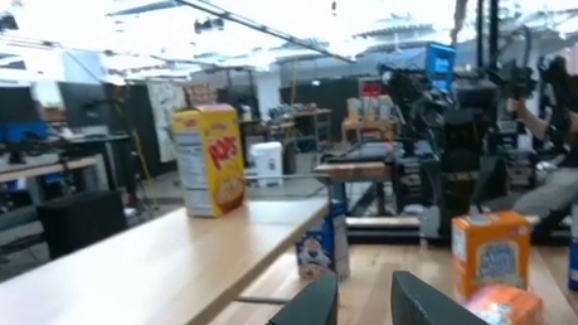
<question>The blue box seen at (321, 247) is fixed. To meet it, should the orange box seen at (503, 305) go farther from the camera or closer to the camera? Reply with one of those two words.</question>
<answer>farther</answer>
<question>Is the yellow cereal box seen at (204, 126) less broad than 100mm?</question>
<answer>Yes.</answer>
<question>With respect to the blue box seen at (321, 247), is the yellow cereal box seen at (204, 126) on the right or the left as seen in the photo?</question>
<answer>left</answer>
